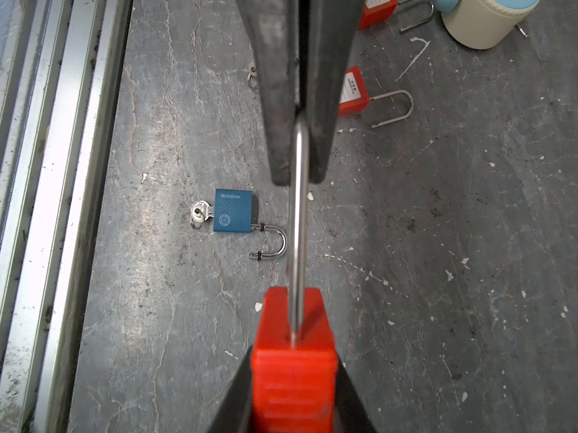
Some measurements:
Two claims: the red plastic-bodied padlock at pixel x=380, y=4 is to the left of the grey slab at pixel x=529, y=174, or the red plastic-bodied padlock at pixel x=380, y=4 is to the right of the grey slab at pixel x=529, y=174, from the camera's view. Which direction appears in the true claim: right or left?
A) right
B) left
B
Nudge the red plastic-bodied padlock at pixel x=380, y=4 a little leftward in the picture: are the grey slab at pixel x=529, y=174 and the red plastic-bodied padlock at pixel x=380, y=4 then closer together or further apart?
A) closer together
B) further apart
B
